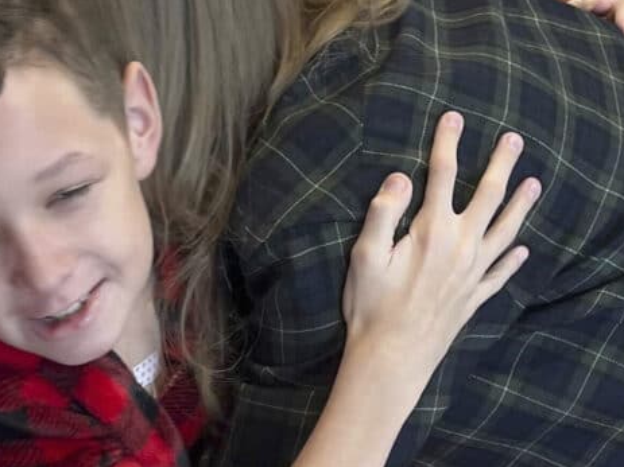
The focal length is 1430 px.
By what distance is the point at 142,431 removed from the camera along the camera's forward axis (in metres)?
0.94

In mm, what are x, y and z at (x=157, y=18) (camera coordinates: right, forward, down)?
(-103, 964, -144)

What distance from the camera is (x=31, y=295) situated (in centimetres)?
85

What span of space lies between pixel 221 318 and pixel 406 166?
0.18 metres

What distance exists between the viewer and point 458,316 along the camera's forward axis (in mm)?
975

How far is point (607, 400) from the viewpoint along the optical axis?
3.46ft

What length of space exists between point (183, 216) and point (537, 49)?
0.28 metres

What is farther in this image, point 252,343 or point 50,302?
point 252,343

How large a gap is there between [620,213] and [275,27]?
0.28 m

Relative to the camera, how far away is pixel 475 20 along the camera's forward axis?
41.4 inches

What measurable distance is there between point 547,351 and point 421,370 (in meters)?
0.14

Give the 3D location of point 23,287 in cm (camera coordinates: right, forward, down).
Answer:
(-17, 85, 3)

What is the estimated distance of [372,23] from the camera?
1.02m

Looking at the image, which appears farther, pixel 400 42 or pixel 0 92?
pixel 400 42

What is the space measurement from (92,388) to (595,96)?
42 centimetres

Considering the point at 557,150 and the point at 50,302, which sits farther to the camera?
the point at 557,150

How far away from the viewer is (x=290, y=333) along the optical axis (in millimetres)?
960

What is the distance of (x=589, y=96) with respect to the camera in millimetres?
1035

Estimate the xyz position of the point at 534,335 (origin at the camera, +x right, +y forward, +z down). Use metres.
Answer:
(0.16, 1.05, 0.08)

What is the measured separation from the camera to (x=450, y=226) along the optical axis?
38.1 inches

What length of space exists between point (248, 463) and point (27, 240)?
256 mm
